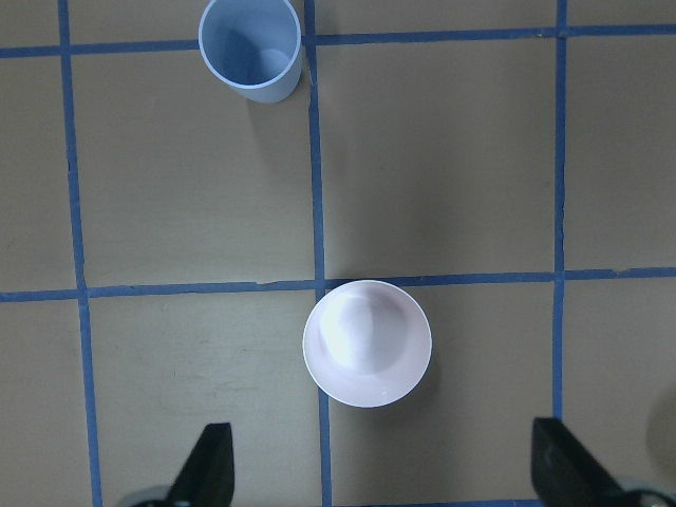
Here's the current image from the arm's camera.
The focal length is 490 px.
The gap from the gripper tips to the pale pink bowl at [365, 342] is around 335 mm.
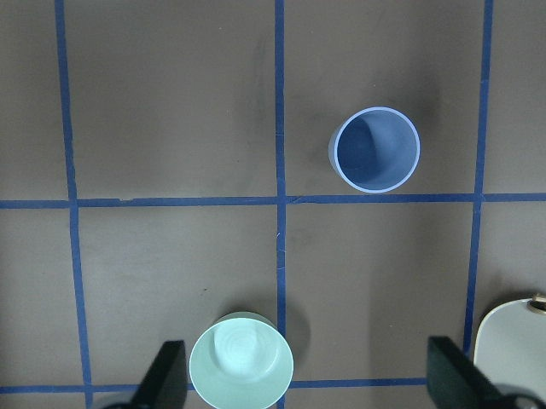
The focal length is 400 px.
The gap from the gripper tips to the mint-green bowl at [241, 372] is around 375 mm.
